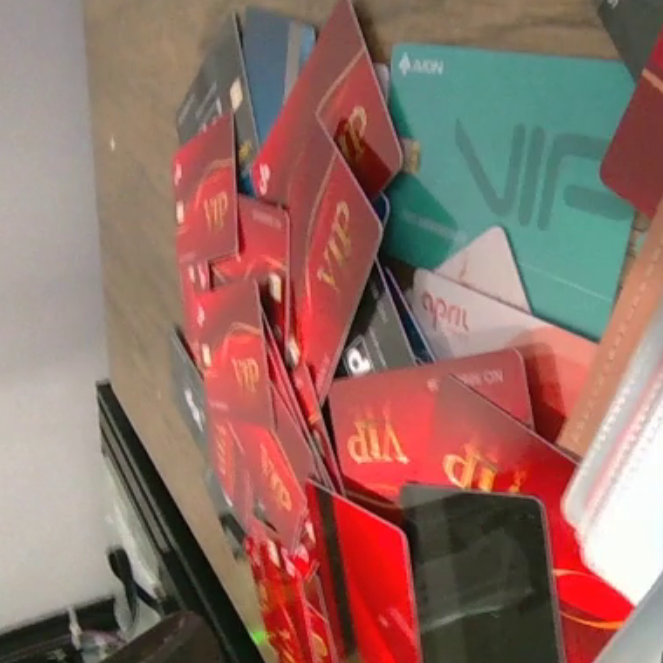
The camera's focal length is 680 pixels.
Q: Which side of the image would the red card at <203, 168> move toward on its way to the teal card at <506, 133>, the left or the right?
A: Right
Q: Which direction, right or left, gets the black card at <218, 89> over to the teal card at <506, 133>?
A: Right
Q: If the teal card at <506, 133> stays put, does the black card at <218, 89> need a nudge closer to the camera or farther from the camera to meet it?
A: Closer
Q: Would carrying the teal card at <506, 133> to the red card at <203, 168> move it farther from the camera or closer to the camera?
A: Farther
